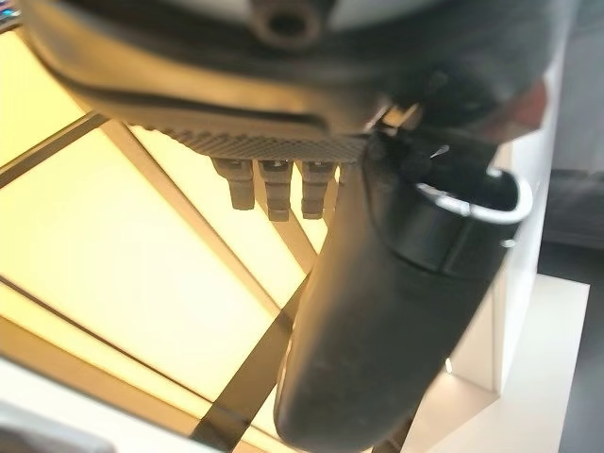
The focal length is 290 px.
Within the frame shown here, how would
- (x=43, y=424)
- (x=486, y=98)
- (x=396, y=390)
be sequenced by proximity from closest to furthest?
1. (x=486, y=98)
2. (x=396, y=390)
3. (x=43, y=424)

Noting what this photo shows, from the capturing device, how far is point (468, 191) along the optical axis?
6.0 centimetres

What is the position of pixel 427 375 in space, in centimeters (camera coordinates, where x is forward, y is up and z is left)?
(8.9, -4.1, -3.4)

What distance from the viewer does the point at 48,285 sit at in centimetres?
40.6

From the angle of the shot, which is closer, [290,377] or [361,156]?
[361,156]

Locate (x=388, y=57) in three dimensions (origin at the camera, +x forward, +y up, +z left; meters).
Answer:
(0.046, 0.029, -0.012)

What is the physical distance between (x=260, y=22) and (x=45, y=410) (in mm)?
472

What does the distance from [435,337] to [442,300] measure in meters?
0.014

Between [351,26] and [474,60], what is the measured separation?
2.2 cm

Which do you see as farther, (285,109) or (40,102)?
(40,102)

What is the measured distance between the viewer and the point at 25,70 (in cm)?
33.5

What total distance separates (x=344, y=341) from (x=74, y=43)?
90mm

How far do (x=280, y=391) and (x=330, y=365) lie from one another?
0.042m

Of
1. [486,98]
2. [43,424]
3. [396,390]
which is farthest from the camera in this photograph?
[43,424]

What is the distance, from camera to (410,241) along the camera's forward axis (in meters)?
0.063

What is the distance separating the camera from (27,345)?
1.235 feet

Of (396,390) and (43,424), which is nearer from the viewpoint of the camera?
(396,390)

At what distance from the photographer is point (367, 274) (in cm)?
7.3

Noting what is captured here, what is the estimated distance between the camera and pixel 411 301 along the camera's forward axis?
0.072 meters

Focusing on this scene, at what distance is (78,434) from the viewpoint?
0.339 metres

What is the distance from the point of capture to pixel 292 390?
0.387 ft

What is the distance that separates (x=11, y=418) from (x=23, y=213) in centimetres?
24.1

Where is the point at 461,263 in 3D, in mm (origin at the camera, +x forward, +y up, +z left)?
(61, -5, -31)
